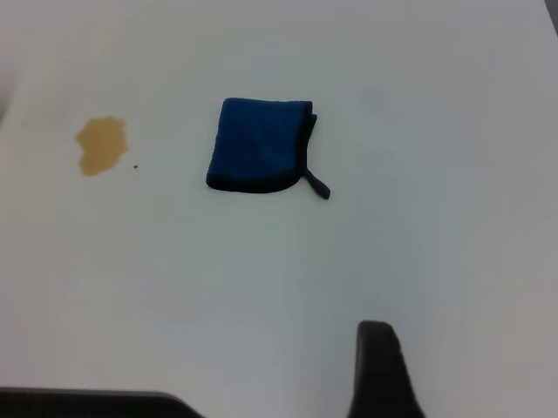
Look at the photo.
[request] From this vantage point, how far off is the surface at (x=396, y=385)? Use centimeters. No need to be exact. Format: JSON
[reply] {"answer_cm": 10}
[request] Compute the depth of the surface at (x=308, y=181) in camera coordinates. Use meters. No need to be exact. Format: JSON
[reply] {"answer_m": 0.57}
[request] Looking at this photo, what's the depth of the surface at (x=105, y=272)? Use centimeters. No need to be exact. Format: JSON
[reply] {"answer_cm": 52}
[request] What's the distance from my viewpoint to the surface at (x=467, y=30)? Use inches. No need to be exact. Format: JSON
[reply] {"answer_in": 27}
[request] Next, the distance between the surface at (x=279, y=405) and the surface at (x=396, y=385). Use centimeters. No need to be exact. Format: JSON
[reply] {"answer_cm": 38}
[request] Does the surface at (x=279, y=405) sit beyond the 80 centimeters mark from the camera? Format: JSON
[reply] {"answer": false}
